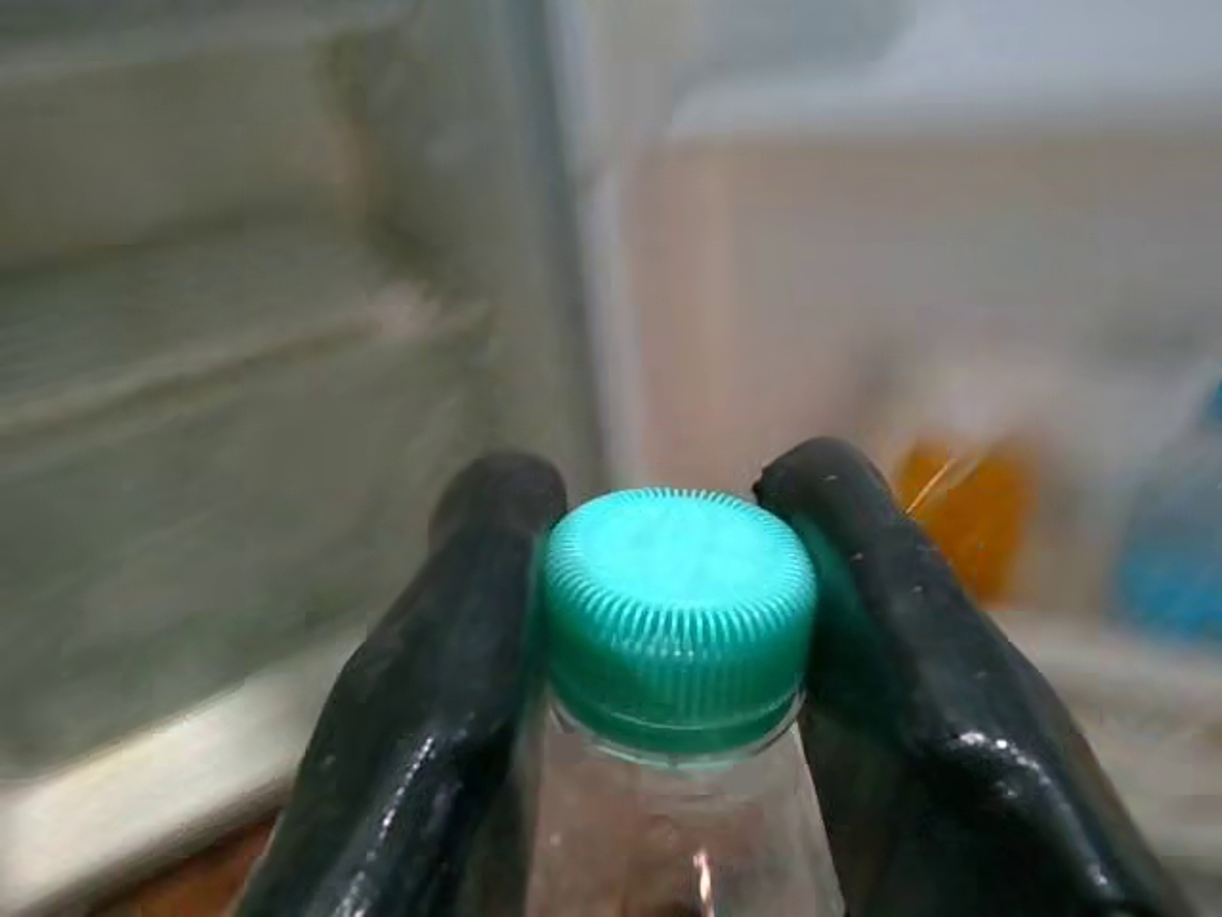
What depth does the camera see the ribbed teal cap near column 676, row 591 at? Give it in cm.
7.6
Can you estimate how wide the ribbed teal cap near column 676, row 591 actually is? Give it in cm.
2.6
